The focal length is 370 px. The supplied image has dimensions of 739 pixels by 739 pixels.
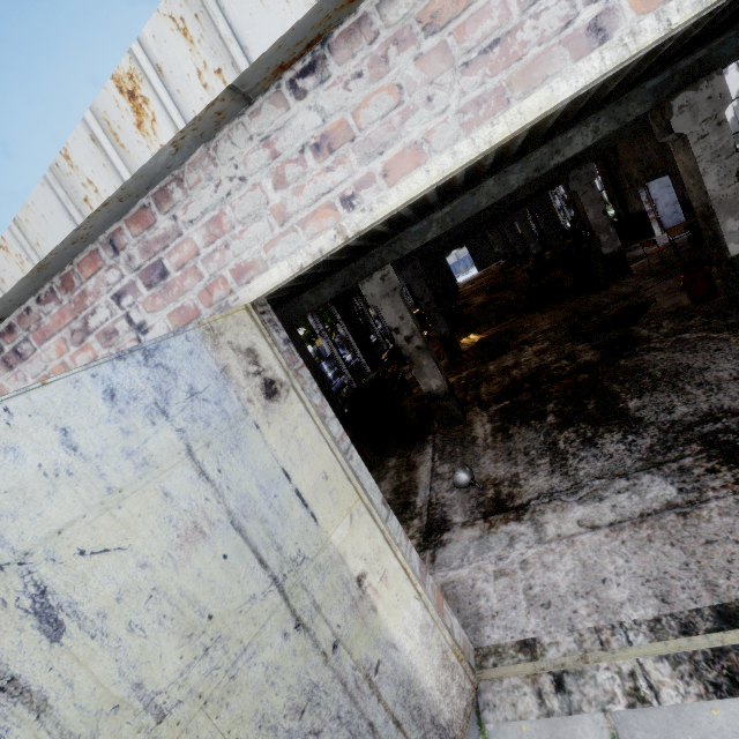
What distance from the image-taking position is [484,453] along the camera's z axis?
6855 mm

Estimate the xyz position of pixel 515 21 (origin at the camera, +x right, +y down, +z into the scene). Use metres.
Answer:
(0.77, -1.84, 1.95)

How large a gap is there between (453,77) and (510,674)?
14.9 ft

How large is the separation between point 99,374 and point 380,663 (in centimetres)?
263

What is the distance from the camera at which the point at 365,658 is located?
2549mm

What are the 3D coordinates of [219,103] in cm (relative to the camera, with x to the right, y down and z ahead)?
(-90, -160, 222)

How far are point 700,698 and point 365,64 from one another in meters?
4.75

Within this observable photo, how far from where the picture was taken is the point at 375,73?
216 centimetres

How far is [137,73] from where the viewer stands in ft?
7.26

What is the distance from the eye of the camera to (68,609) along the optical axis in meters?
1.57

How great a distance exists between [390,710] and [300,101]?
4.09 meters

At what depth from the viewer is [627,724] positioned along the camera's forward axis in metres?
2.68

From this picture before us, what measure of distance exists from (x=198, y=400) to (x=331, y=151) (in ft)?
5.76

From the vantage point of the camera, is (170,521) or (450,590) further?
(450,590)

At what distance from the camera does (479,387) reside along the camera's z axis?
395 inches

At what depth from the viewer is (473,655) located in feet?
11.8

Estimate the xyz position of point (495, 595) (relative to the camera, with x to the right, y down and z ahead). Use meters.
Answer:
(1.39, 2.48, 4.06)

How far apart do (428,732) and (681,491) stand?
3524mm

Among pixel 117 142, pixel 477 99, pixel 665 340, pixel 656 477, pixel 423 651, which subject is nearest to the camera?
pixel 477 99

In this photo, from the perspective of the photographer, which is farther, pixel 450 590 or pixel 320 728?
pixel 450 590

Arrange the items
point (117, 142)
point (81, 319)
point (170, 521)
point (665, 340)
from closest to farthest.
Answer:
1. point (170, 521)
2. point (117, 142)
3. point (81, 319)
4. point (665, 340)

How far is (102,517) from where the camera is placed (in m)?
1.74
